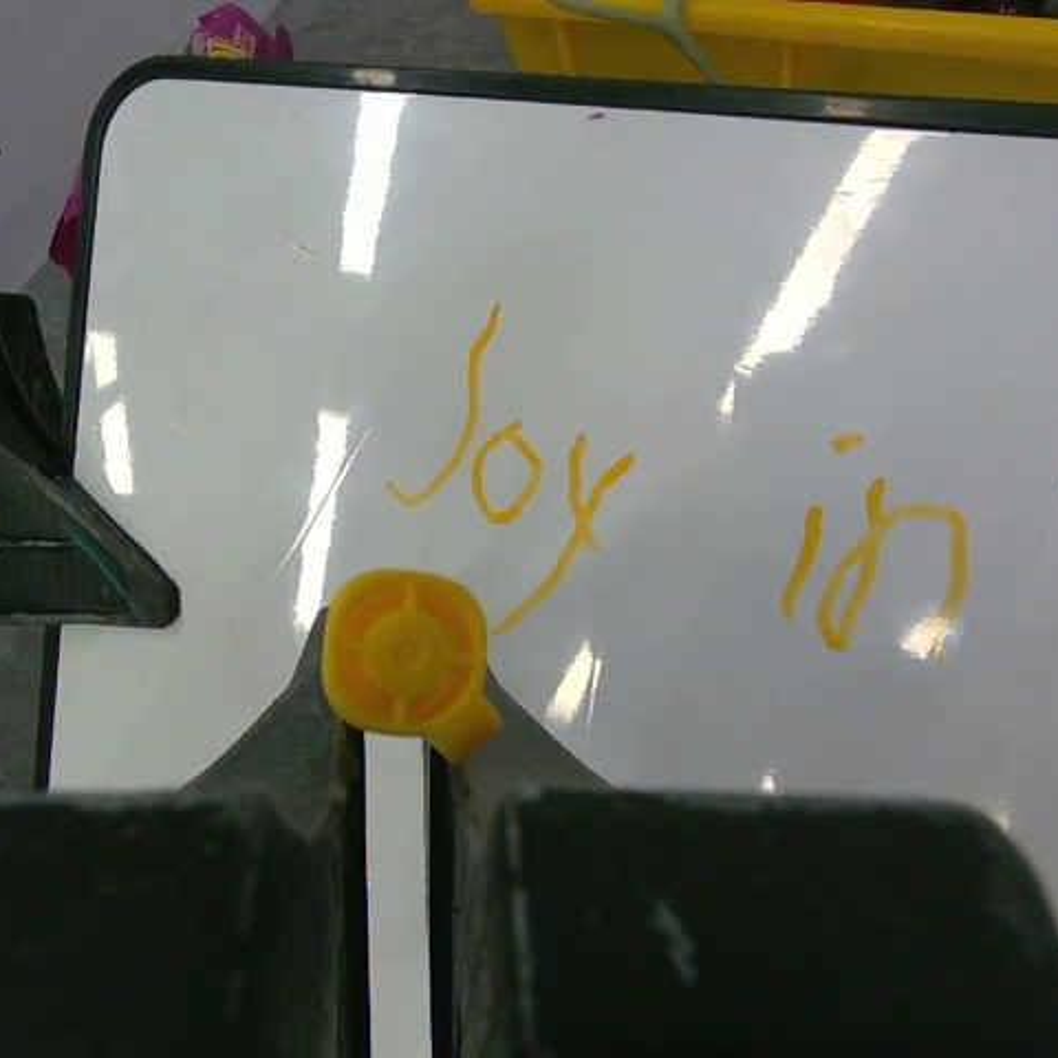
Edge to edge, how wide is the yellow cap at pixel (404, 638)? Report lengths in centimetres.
1.5 cm

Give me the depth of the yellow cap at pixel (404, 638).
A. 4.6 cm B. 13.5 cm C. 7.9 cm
C

